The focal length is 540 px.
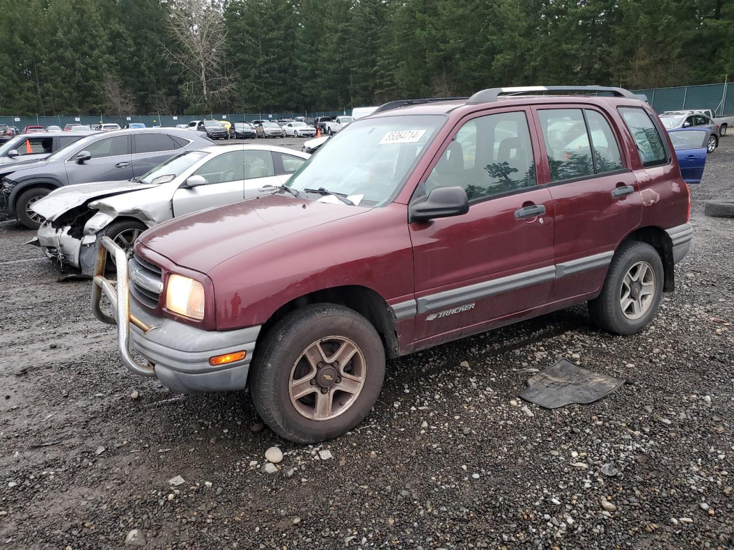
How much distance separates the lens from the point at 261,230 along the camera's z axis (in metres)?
3.14

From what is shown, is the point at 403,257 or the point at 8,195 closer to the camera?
the point at 403,257

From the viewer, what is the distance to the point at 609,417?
3350mm

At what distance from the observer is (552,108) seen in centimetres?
398

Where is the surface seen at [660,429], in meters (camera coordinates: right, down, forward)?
(1.75, 0.92, 3.21)

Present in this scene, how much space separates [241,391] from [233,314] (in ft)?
4.27

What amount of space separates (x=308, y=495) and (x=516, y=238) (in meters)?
2.11

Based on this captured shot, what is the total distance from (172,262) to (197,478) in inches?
46.6

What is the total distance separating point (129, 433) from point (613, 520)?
2760 millimetres

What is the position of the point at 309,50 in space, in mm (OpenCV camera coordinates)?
(-8183, -31957, 76188)

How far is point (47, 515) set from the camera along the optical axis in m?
2.64

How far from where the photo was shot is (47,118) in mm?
57219

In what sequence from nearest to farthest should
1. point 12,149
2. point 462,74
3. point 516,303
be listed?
point 516,303, point 12,149, point 462,74

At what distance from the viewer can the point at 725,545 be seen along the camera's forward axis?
7.72ft

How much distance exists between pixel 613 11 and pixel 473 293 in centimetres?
5214

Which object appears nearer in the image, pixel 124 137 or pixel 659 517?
pixel 659 517

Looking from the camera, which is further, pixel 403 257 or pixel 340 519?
pixel 403 257

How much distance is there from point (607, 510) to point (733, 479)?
0.74 metres

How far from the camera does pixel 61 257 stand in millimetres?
6930

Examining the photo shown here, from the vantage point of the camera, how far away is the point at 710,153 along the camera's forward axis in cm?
2078

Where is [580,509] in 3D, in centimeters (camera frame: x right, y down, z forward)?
(103, 113, 260)

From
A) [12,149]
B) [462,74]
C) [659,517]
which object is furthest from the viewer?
[462,74]

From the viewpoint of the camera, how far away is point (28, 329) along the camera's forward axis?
5188 mm
